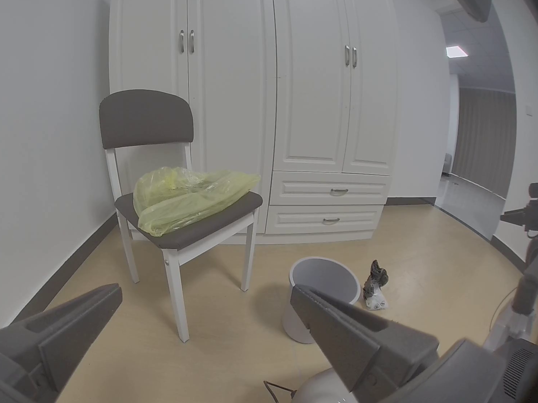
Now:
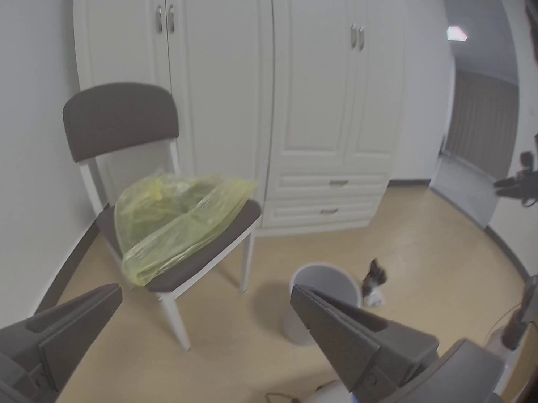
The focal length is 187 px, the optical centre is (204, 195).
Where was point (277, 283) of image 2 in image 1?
[279, 285]
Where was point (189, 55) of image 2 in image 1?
[204, 73]
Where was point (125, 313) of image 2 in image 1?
[126, 302]
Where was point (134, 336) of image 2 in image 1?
[133, 324]
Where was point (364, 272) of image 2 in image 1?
[365, 275]
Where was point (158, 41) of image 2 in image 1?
[179, 60]
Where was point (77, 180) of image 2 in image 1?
[95, 179]
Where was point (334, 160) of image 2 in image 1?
[333, 170]
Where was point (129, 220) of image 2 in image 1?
[146, 197]
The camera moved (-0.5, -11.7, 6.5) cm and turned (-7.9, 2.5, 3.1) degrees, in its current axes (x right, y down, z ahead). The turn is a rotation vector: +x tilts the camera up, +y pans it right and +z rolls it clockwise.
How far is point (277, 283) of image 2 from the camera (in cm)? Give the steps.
Match in image 1: (279, 285)
Lens distortion: too large to triangulate
Estimated depth: about 75.7 cm
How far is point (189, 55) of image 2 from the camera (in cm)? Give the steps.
Match in image 1: (204, 73)
Lens distortion: too large to triangulate
Estimated depth: about 59.6 cm
